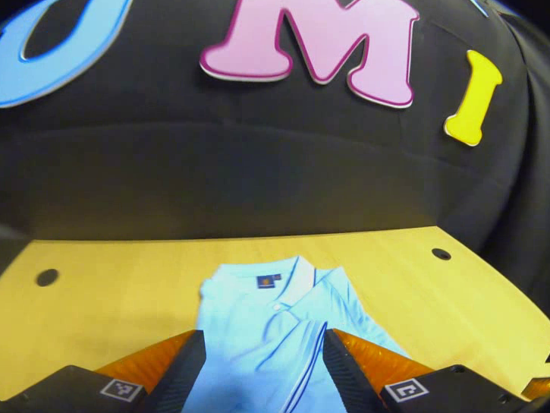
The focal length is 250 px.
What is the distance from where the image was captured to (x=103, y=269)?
31.8 cm

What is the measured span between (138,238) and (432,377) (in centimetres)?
46.5

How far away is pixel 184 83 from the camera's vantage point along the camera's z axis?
0.260m

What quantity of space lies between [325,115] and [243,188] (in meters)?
0.182

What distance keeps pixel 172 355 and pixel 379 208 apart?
483mm

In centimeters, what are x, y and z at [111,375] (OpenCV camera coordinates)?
(-7.1, 8.0, 6.2)

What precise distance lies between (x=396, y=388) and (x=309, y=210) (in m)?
0.398

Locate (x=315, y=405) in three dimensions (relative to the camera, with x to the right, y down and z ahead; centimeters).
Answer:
(4.1, 21.8, 16.0)

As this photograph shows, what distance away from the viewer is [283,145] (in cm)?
35.3

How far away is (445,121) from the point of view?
1.308 feet

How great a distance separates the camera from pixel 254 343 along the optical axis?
233mm

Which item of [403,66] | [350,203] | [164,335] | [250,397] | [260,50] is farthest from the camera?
[350,203]

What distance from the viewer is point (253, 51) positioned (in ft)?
0.837

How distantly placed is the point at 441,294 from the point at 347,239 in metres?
0.235

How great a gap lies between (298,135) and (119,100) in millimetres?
260

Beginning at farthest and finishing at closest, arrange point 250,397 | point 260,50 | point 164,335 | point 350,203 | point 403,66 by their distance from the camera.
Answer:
point 350,203 → point 403,66 → point 260,50 → point 164,335 → point 250,397

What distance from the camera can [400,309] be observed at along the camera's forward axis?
0.979 ft

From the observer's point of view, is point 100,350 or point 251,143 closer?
point 100,350

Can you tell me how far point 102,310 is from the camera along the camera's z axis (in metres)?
0.239

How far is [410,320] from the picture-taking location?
276mm

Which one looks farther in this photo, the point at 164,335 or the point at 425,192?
the point at 425,192

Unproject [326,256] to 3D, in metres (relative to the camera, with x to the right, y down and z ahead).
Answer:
(0.093, 0.102, 0.425)

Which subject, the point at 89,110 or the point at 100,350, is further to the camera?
the point at 89,110
